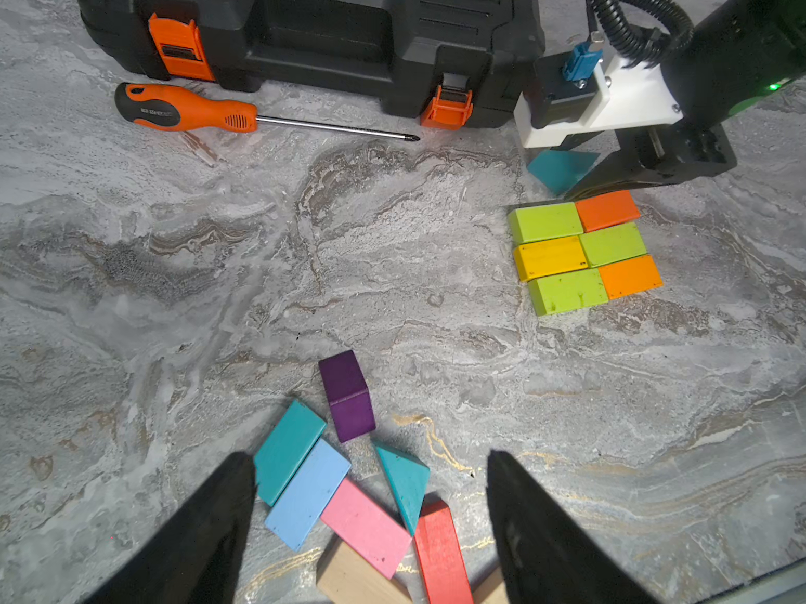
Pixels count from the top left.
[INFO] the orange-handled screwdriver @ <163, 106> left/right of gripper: Left
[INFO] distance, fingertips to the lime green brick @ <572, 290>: 10.6 inches
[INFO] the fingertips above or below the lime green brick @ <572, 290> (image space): Below
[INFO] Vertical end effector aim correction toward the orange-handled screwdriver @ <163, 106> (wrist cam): Up
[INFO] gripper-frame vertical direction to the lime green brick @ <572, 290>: Down
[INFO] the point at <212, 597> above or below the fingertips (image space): Below
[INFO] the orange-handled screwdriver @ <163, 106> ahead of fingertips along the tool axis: 9.9 inches
